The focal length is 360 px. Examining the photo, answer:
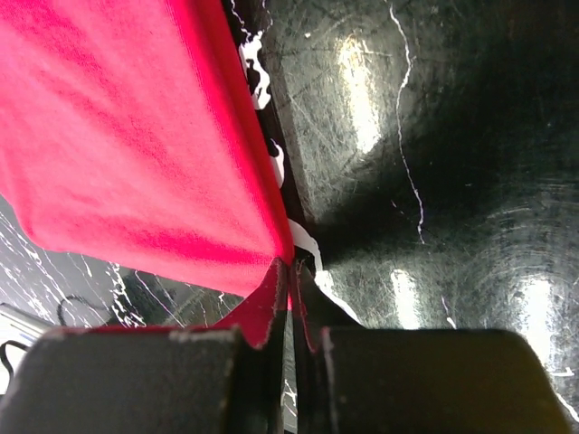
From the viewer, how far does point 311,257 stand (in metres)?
0.145

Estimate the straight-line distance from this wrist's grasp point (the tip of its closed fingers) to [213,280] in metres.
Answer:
0.050

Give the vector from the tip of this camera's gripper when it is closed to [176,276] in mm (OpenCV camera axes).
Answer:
(-63, 12, 48)

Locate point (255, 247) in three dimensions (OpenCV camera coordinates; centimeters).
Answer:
(-1.5, 1.1, 14.5)

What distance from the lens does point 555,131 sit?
0.080m

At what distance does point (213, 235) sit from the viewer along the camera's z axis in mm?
156

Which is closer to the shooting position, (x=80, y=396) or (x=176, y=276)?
(x=80, y=396)

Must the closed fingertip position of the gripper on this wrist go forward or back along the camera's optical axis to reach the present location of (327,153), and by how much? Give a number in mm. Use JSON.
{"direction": "back", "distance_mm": 35}

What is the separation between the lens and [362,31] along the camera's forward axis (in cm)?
8.9

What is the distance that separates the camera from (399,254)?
121 millimetres

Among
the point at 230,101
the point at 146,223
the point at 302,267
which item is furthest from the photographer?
the point at 146,223

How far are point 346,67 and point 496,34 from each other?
36 mm

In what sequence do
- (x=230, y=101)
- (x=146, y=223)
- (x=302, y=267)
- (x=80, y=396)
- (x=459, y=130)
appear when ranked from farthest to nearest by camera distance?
1. (x=146, y=223)
2. (x=302, y=267)
3. (x=230, y=101)
4. (x=459, y=130)
5. (x=80, y=396)

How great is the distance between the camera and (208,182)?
0.447ft

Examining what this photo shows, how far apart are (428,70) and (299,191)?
2.29 inches

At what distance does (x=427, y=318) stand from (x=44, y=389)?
125 mm

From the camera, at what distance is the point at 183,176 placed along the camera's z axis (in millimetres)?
142

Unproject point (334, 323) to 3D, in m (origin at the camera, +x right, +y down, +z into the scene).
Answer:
(0.010, 0.024, 0.083)

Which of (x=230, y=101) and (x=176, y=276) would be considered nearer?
(x=230, y=101)

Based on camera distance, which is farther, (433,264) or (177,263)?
(177,263)

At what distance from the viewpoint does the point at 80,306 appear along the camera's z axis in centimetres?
36.4

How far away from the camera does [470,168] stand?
9.4cm

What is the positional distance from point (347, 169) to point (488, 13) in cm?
5.3

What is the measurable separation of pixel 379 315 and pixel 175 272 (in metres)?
0.112

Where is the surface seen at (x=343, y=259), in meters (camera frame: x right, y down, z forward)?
(0.019, 0.015, 0.136)

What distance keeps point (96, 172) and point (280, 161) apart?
10.6 cm

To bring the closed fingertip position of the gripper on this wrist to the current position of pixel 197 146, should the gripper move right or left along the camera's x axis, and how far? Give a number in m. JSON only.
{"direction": "left", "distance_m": 0.033}
